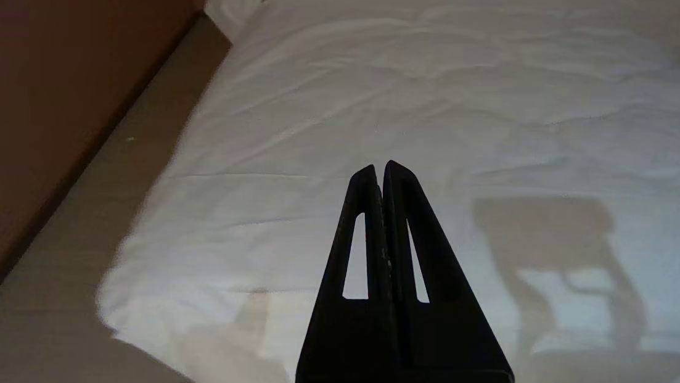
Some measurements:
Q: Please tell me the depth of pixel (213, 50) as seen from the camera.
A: 79.0 inches
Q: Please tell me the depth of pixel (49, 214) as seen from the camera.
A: 52.3 inches
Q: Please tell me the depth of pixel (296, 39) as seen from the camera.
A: 30.5 inches
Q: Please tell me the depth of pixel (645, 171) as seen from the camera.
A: 19.0 inches
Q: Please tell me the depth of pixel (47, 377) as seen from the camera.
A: 38.5 inches
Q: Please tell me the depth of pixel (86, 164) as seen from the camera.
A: 58.6 inches
